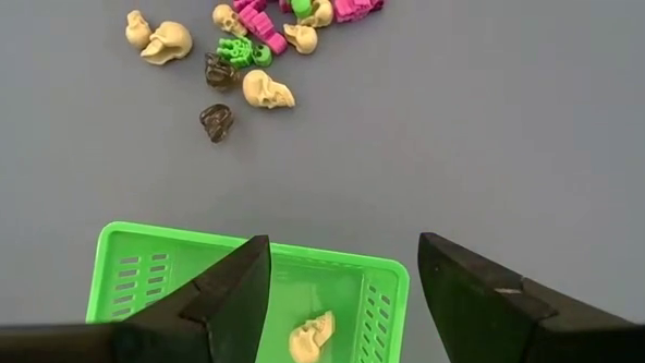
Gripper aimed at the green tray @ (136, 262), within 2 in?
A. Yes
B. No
B. No
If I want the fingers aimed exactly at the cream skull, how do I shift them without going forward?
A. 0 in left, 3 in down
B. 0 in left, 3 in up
A. 0 in left, 3 in down
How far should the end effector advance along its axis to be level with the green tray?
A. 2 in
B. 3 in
B. 3 in
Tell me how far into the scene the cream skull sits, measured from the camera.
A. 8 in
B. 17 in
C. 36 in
A. 8 in
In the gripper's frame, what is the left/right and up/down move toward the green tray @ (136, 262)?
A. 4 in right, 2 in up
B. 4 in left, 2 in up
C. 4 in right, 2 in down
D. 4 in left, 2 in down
D. 4 in left, 2 in down
